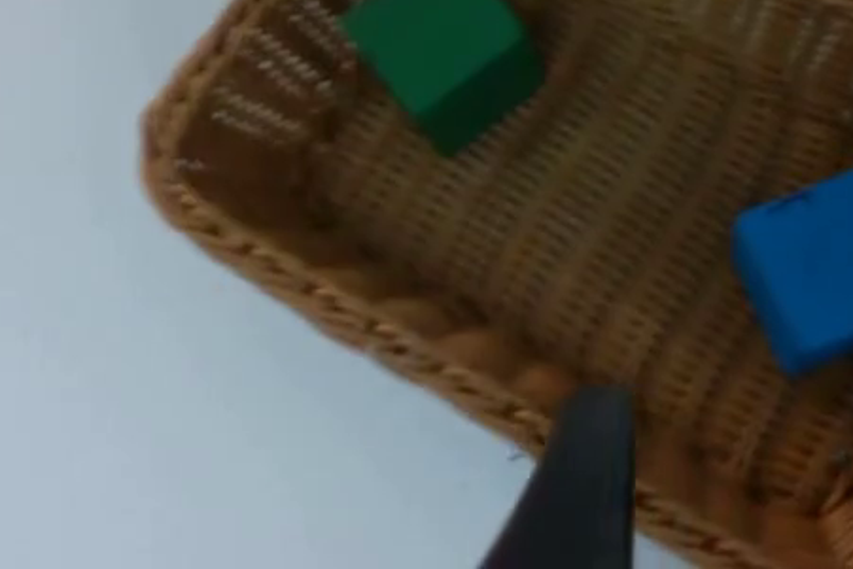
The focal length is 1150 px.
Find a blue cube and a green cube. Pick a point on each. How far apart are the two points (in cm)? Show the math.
Blue cube: pixel (833, 267), depth ≈ 36.6 cm
Green cube: pixel (443, 38), depth ≈ 40.0 cm
Offset in the image plane ≈ 14.8 cm
Depth offset = 40.0 - 36.6 = 3.4 cm
Straight-line distance = √(offset in the image plane² + depth offset²) = √(14.8² + 3.4²) = 15.2 cm
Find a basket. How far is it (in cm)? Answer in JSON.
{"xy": [729, 68], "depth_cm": 44.5}
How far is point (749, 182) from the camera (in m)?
0.432
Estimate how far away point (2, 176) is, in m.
0.462
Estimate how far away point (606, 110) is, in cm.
44.4
